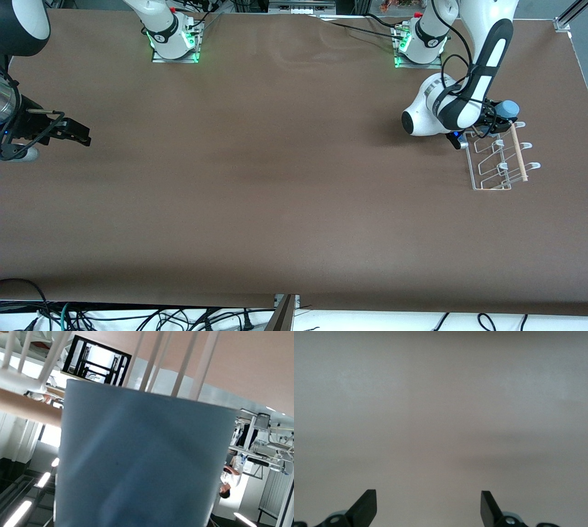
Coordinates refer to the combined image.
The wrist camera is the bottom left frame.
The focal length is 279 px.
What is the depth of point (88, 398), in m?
0.10
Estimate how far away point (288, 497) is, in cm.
78.0
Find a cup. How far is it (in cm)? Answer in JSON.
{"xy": [139, 487], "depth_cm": 10.1}
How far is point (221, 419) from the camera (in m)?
0.10
